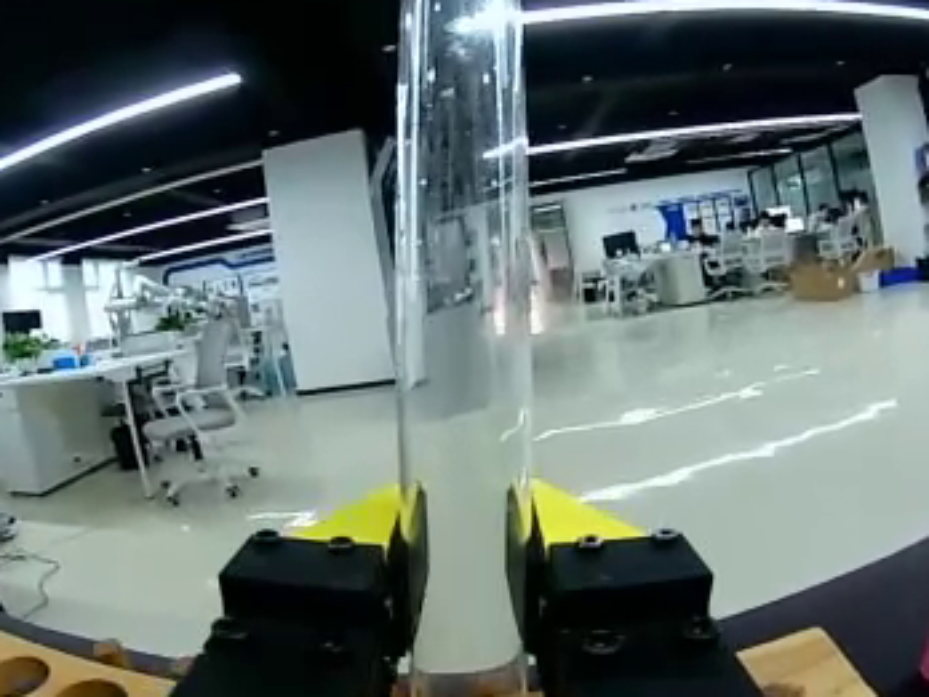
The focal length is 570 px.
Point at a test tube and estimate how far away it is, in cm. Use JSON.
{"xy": [460, 201], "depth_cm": 9.0}
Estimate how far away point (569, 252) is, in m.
5.32
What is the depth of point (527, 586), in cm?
8.7
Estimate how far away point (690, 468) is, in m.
2.20
